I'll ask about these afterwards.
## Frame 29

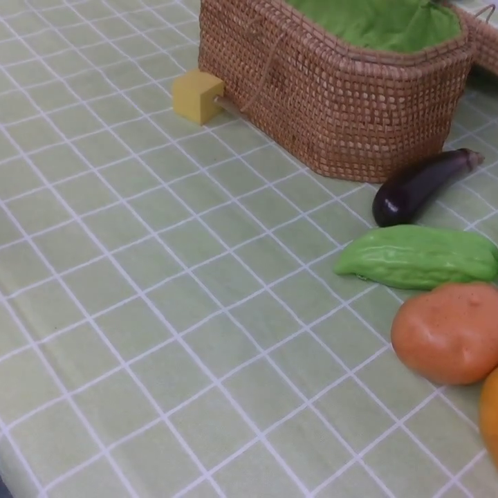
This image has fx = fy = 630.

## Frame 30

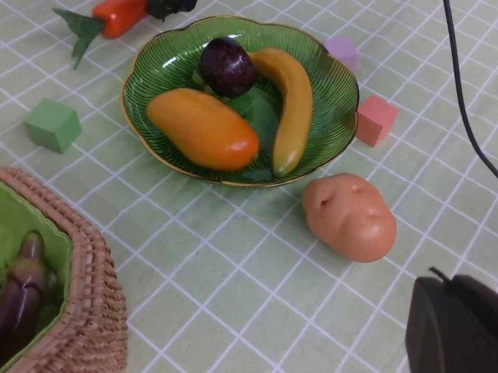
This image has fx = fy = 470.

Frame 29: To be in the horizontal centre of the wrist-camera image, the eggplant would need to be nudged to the left.
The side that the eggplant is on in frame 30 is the left.
